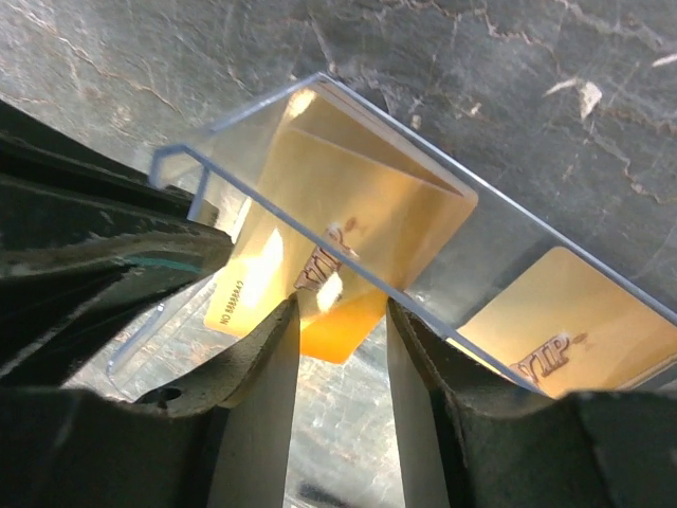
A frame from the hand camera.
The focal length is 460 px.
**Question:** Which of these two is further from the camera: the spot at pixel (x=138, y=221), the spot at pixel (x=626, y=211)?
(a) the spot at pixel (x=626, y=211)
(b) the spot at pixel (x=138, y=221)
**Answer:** a

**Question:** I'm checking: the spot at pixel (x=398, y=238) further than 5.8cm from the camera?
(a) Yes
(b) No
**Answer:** a

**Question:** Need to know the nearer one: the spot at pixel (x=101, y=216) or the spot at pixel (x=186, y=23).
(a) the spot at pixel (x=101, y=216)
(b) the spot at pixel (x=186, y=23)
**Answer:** a

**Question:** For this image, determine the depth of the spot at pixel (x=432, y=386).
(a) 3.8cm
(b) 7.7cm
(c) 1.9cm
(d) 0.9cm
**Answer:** b

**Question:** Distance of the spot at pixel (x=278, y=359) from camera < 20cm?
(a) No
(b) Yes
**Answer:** b

